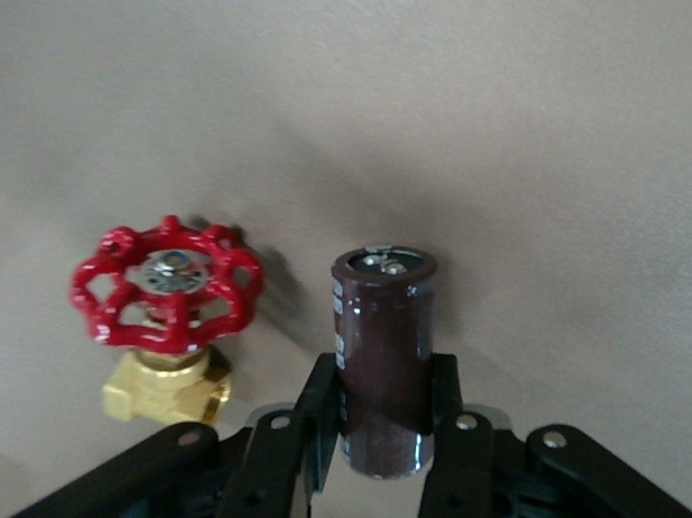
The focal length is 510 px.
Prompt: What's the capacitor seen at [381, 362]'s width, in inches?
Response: 1.1 in

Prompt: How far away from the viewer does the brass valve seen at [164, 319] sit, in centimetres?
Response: 14.0 cm

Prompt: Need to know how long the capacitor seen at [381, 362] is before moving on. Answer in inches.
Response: 2.7 in

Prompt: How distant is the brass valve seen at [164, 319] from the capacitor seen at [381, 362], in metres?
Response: 0.061 m

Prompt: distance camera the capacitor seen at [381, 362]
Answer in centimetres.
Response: 13.7 cm

